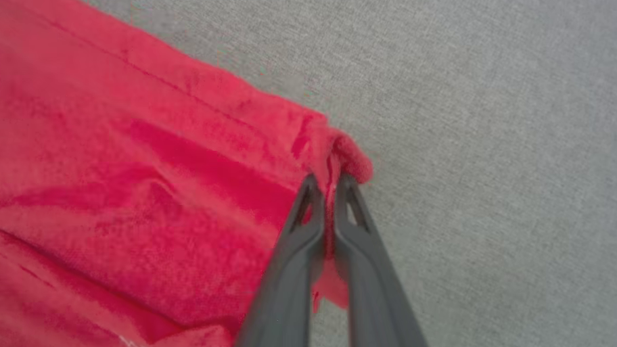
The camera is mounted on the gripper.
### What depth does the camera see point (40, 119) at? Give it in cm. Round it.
19 centimeters

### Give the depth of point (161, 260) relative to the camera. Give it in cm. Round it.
18 centimeters

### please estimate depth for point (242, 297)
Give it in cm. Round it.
18 centimeters

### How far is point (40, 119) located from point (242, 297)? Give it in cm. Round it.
15 centimeters

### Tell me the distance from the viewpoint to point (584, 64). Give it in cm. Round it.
20 centimeters

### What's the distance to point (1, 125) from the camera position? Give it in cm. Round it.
19 centimeters

